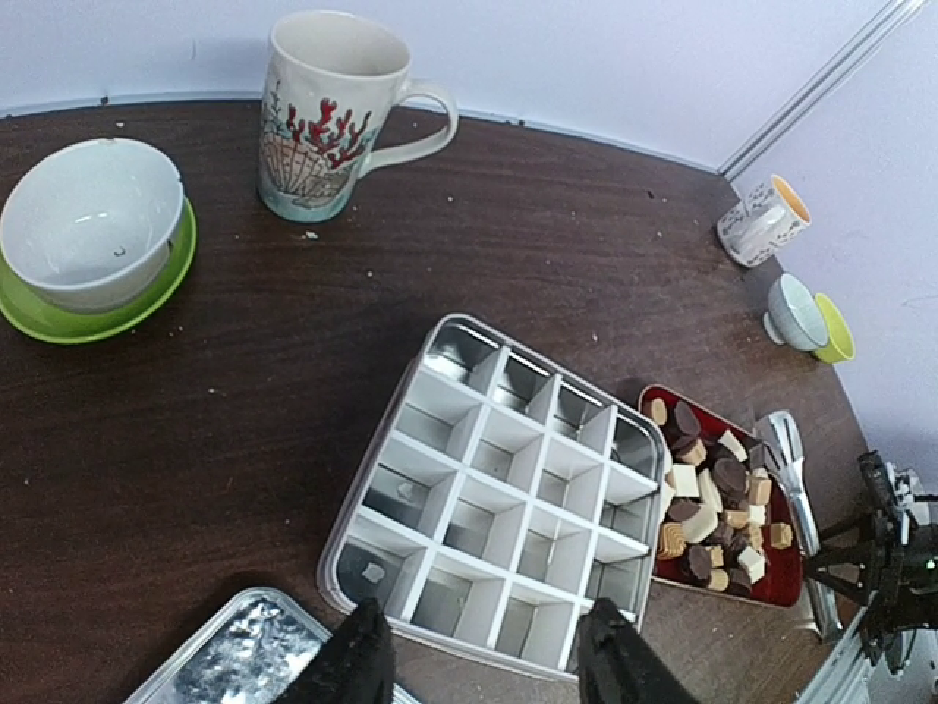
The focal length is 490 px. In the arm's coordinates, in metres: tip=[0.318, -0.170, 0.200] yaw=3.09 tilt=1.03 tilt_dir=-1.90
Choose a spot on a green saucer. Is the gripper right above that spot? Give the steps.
Green saucer: pixel (50, 323)
Spot straight below the gripper: (343, 622)
Error right in the image ≈ -0.210 m
Error up in the image ≈ 0.128 m
Image right, in the arm's axes = (cos(yaw), sin(yaw)) = (cos(3.09), sin(3.09)) = (-0.999, 0.052)
Image up, in the arm's axes = (-sin(yaw), cos(yaw)) = (-0.052, -0.999)
Move = error right * image right + error up * image up = -0.210 * (-0.999, 0.052) + 0.128 * (-0.052, -0.999) = (0.203, -0.139) m
New position = tip + move = (0.318, -0.170) + (0.203, -0.139) = (0.521, -0.309) m
Length of the move = sqrt(0.203^2 + (-0.139)^2) = 0.246 m
Lined up (within 0.02 m)? 0.246 >= 0.02, so no
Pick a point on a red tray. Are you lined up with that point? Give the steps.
Red tray: pixel (780, 587)
Spot straight below the gripper: (343, 622)
Error right in the image ≈ 0.398 m
Error up in the image ≈ 0.017 m
Image right, in the arm's axes = (cos(yaw), sin(yaw)) = (cos(3.09), sin(3.09)) = (-0.999, 0.052)
Image up, in the arm's axes = (-sin(yaw), cos(yaw)) = (-0.052, -0.999)
Move = error right * image right + error up * image up = 0.398 * (-0.999, 0.052) + 0.017 * (-0.052, -0.999) = (-0.398, 0.004) m
New position = tip + move = (0.318, -0.170) + (-0.398, 0.004) = (-0.080, -0.166) m
Length of the move = sqrt((-0.398)^2 + 0.004^2) = 0.398 m
Lined up (within 0.02 m)? 0.398 >= 0.02, so no
